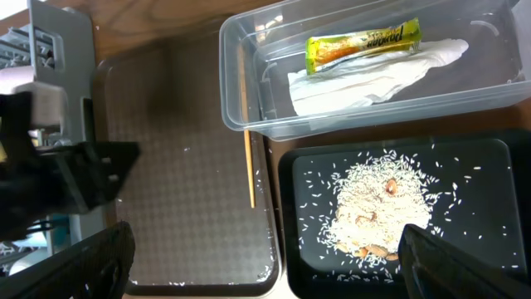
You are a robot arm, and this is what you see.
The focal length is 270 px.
| the brown tray located at (207, 241) lateral offset from jaws | left by 85 millimeters |
| forward reach from fingertips to the brown tray located at (207, 241) | 238 millimeters |
